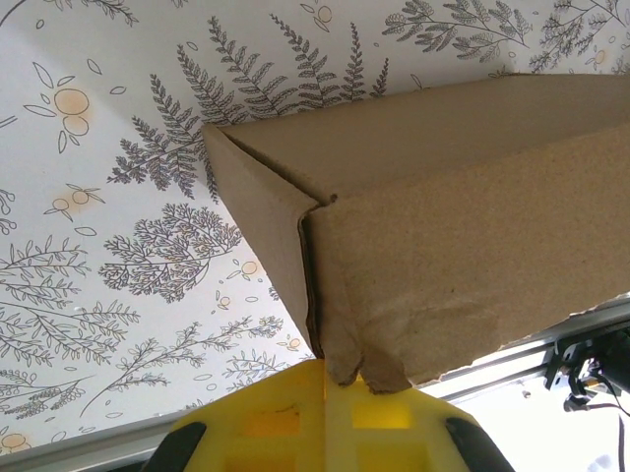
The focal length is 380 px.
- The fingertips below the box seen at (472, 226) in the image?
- Yes.
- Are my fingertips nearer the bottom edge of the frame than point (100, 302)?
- Yes.
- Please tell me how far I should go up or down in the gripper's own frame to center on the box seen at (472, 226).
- Up by 0.037 meters.
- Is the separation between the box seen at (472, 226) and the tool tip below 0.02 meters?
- No.
